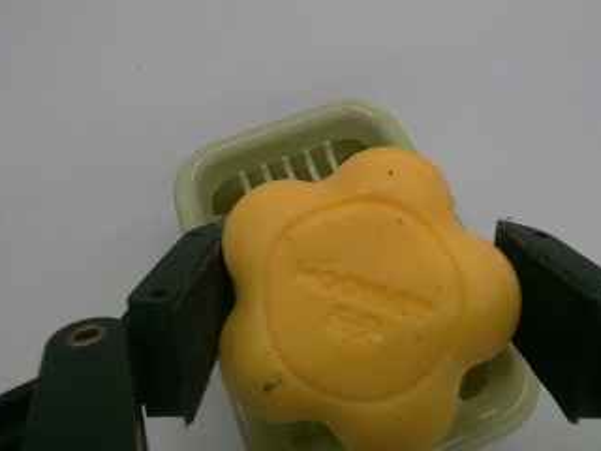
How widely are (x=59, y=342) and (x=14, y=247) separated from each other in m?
0.14

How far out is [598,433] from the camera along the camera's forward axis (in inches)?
4.80

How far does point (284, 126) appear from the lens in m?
0.15

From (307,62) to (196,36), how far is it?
0.209ft

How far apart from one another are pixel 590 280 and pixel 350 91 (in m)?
0.15

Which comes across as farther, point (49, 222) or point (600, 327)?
point (49, 222)

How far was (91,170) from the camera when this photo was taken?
188mm

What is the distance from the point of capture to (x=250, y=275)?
7.6 centimetres

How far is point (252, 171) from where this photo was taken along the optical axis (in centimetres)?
15.7

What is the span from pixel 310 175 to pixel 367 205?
8.8 cm

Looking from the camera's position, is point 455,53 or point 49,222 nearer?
point 49,222

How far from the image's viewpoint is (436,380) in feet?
0.23

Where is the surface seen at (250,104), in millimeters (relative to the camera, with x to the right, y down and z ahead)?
(-24, -58, 198)

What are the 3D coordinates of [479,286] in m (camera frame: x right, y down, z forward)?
(0.032, 0.011, 0.071)

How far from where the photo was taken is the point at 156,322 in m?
0.07

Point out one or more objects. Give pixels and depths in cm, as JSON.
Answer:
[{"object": "pale green soap dish", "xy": [292, 141], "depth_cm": 15.4}, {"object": "orange flower-shaped soap", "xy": [363, 301], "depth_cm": 7.1}]

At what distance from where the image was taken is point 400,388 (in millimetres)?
70

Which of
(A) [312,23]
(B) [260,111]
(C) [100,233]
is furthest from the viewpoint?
(A) [312,23]
